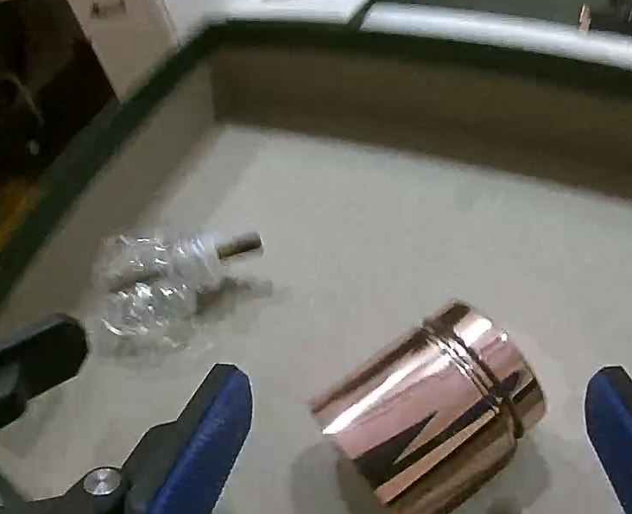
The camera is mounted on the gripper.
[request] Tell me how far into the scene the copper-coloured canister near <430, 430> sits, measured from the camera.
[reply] The camera is separated from the copper-coloured canister near <430, 430> by 126 mm.
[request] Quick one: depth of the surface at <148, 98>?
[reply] From where the picture was taken, the surface at <148, 98> is about 246 mm away.
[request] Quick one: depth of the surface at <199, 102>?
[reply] From the lens, the surface at <199, 102> is about 276 mm away.
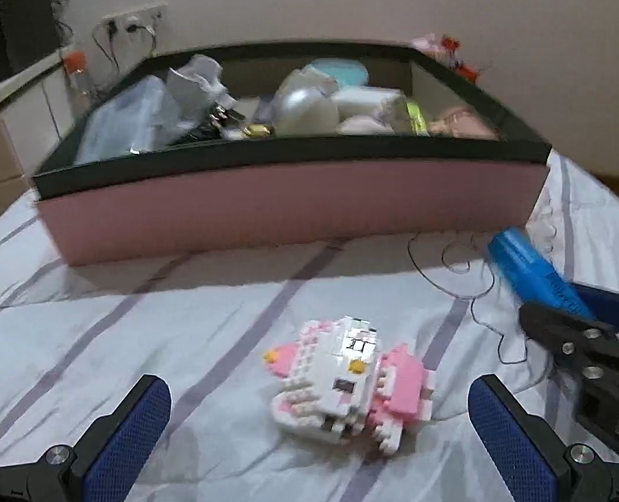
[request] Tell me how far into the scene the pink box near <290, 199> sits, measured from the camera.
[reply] The camera is separated from the pink box near <290, 199> by 164 mm.
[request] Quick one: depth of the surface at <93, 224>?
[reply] From where the picture was taken, the surface at <93, 224> is about 156 mm away.
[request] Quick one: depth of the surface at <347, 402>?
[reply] From the lens, the surface at <347, 402> is about 100 mm away.
